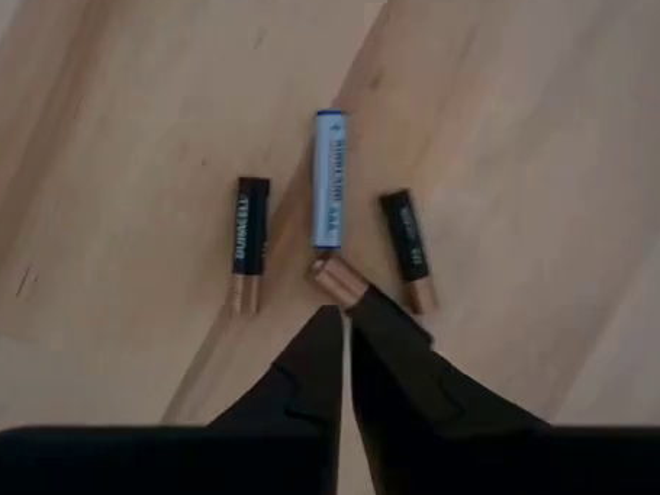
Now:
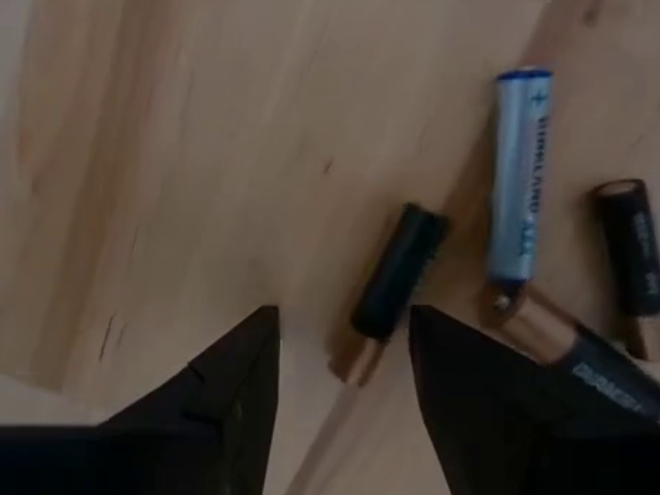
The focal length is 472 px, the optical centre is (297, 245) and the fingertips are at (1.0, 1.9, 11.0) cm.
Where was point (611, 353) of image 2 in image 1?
[398, 310]
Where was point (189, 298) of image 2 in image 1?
[95, 251]
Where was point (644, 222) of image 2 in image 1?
[408, 214]
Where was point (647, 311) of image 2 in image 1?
[416, 277]
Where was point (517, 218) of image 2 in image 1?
[326, 204]
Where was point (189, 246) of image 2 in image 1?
[98, 211]
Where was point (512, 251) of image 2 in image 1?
[325, 228]
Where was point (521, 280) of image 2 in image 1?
[331, 247]
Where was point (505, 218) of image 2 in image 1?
[319, 204]
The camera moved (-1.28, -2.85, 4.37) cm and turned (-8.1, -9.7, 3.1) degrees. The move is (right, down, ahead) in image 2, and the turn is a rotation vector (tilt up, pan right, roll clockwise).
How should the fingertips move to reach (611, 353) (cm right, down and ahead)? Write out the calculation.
Match in image 1: (398, 310)
Lens distortion: small
With the camera's turn undone = (398, 310) rotated by (8.1, 9.7, -3.1) degrees = (486, 236)
Shift in x = 486 - 611 = -125 px
Pixels from centre = 486 - 297 = 189 px
Depth = (focal length · move right - pixels from centre · move ahead) / shift = (472 · (-1.28) - 189 · 4.37) / (-125) = (-604.16 - 825.93) / (-125) = -1430.09 / (-125) = 11.4 cm
Right of the camera = (x - centre x) · depth / focal length = (611 - 297) · 11.4 / 472 = 7.6 cm
Down from the camera = (y - centre y) · depth / focal length = (353 - 245) · 11.4 / 472 = 2.6 cm
From the fingertips = (right, down, depth) - fingertips = (7.6, 2.6, 11.4) - (1.0, 1.9, 11.0) = (6.6, 0.7, 0.4) cm
Between the fingers? no
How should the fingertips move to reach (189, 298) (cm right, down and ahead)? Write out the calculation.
Match in image 1: (95, 251)
Lens distortion: small
With the camera's turn undone = (95, 251) rotated by (8.1, 9.7, -3.1) degrees = (182, 194)
Shift in y = 194 - 298 = -104 px
Pixels from centre = 194 - 245 = -51 px
Depth = (focal length · move down - pixels from centre · move ahead) / shift = (472 · (-2.85) - (-51) · 4.37) / (-104) = (-1345.2 - (-222.87)) / (-104) = -1122.33 / (-104) = 10.8 cm
Right of the camera = (x - centre x) · depth / focal length = (189 - 297) · 10.8 / 472 = -2.5 cm
Down from the camera = (y - centre y) · depth / focal length = (298 - 245) · 10.8 / 472 = 1.2 cm
From the fingertips = (right, down, depth) - fingertips = (-2.5, 1.2, 10.8) - (1.0, 1.9, 11.0) = (-3.5, -0.7, -0.2) cm
Between the fingers? maybe
